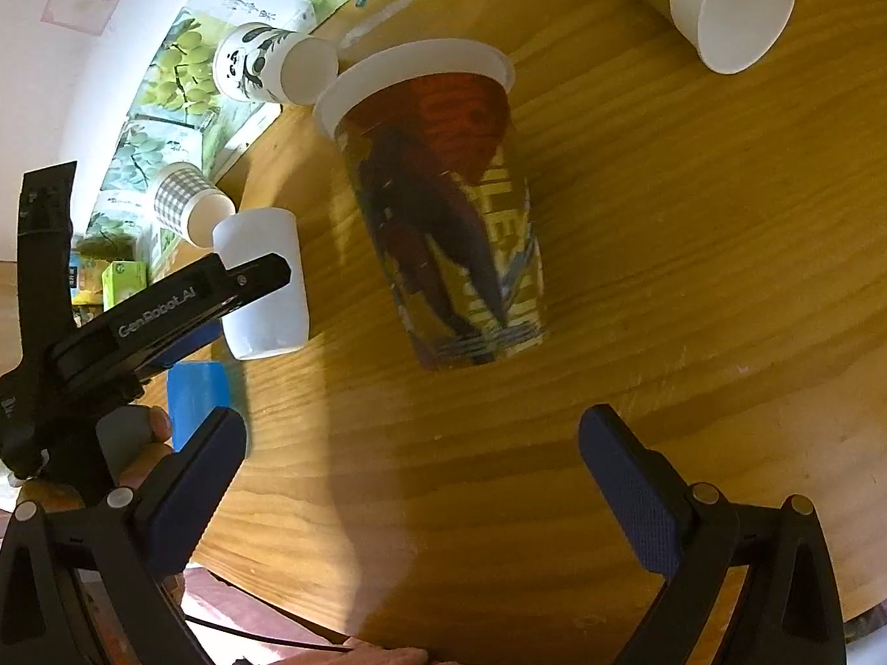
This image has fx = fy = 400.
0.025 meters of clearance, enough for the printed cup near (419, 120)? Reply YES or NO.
NO
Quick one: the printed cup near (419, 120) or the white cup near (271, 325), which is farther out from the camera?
the white cup
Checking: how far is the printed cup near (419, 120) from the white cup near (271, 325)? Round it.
16 centimeters
